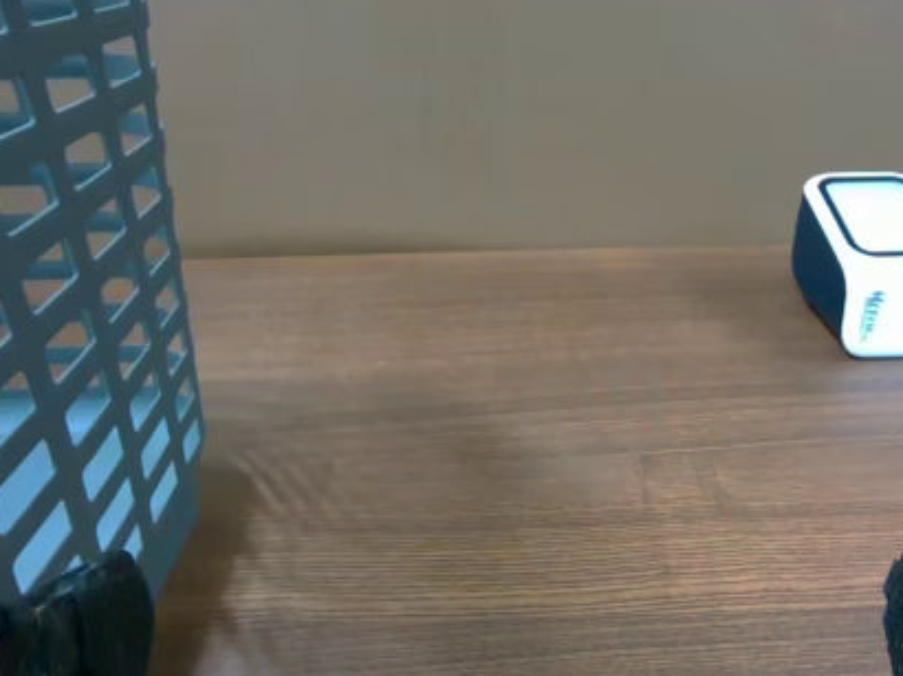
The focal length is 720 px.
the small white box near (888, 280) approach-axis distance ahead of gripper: 33.9 cm.
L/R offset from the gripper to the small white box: 22.4 cm right.
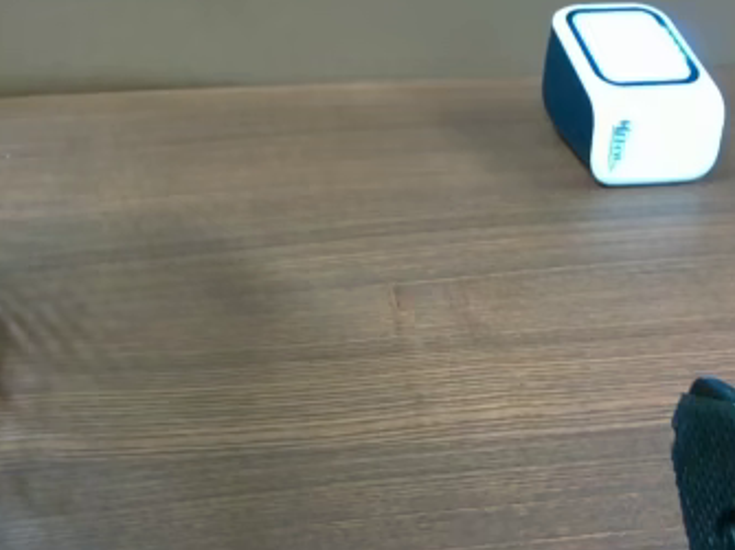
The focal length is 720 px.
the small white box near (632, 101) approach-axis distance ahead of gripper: 35.3 cm.
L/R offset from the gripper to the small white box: 20.1 cm right.
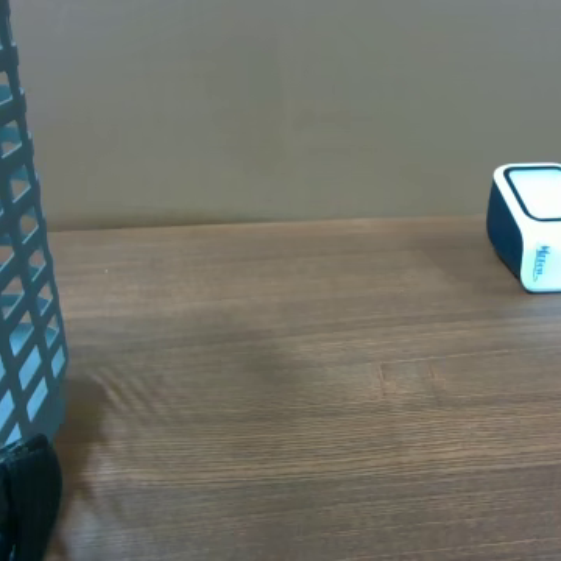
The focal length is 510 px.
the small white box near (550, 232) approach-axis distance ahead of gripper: 35.3 cm.
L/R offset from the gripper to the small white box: 20.2 cm right.
